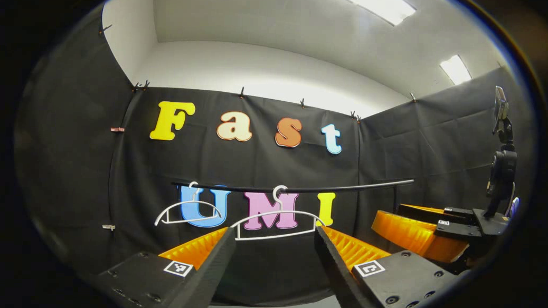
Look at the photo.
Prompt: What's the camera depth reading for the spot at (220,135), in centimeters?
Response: The estimated depth of the spot at (220,135) from the camera is 105.0 cm.

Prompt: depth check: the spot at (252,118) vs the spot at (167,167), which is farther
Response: From the camera's viewpoint, the farther of the spot at (252,118) and the spot at (167,167) is the spot at (252,118).

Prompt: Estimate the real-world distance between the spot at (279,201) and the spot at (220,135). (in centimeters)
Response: The distance of the spot at (279,201) from the spot at (220,135) is about 70.4 cm.

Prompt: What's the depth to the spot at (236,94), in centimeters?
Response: Looking through the camera, the spot at (236,94) is about 117.5 cm away.

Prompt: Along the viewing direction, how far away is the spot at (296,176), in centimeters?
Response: The camera is separated from the spot at (296,176) by 110.9 cm.

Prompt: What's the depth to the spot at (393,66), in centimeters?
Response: The distance between the lens and the spot at (393,66) is 174.5 cm.

